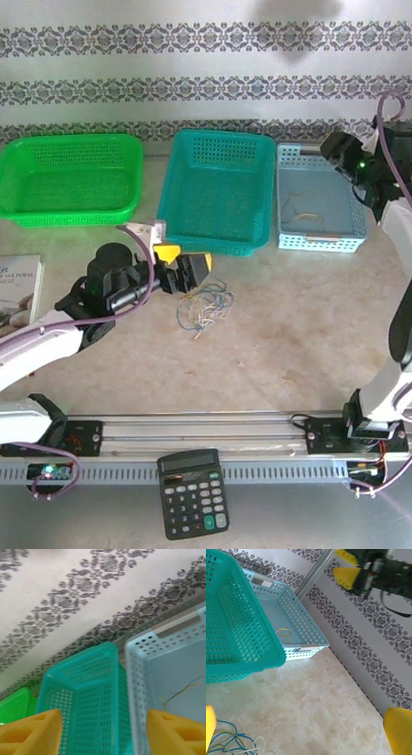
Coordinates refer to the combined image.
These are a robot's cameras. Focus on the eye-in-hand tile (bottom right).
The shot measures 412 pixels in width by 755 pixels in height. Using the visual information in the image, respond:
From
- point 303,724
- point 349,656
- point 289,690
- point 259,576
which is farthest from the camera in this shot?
point 349,656

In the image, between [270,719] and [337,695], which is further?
[337,695]

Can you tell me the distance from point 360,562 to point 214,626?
336 millimetres

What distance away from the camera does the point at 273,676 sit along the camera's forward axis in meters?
0.41

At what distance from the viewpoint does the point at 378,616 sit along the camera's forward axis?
662 millimetres

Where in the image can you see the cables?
[232, 742]

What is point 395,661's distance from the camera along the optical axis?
2.117ft

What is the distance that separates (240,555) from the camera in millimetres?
516

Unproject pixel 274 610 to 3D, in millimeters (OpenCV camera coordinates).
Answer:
(-125, -148, 597)

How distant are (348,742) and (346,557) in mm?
424

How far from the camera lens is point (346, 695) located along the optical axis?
0.56 metres

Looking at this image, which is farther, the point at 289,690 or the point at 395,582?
the point at 289,690

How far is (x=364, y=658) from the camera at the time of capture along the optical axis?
0.71 m

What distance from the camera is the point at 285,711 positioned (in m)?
0.36

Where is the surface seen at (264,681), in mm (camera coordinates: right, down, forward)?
(-101, 68, 377)

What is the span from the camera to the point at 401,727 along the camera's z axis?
8.3 cm

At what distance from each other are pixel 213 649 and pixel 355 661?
55.9 centimetres

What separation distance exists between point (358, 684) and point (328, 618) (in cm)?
31.8
